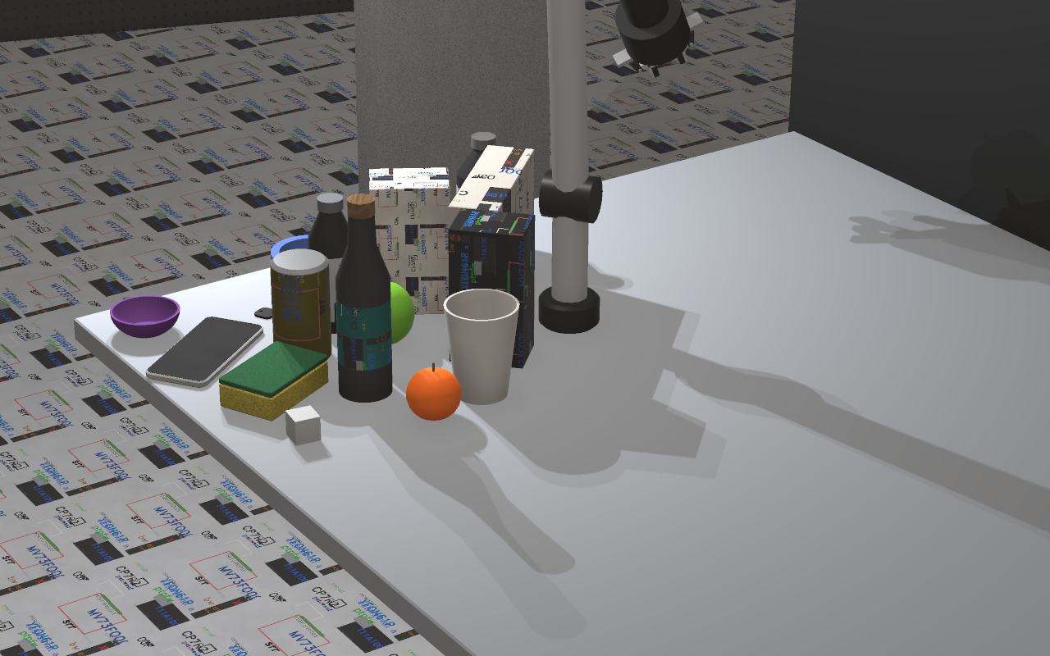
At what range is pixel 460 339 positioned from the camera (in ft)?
8.75

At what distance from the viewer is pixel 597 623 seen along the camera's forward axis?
2307 mm

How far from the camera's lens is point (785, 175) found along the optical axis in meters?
3.31

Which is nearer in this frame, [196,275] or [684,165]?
[684,165]

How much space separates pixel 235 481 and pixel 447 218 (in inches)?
54.30

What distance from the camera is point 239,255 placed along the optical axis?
4.96 meters

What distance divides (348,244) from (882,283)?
0.72 m

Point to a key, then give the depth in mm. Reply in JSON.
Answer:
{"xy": [264, 313], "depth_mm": 2904}

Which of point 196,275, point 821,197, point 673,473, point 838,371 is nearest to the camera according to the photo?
point 673,473

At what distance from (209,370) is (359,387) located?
183 mm

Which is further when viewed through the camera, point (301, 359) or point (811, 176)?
point (811, 176)

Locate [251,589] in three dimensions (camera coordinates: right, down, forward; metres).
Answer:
(-0.425, 0.407, 3.815)

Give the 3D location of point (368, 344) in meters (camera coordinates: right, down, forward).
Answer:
(-0.170, 0.018, 2.676)

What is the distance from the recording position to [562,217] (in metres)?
2.82

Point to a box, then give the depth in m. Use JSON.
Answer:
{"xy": [414, 231], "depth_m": 2.863}

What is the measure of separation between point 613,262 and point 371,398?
0.47 meters

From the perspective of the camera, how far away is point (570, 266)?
9.320ft

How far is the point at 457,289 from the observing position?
9.046 ft

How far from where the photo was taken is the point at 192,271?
4887mm
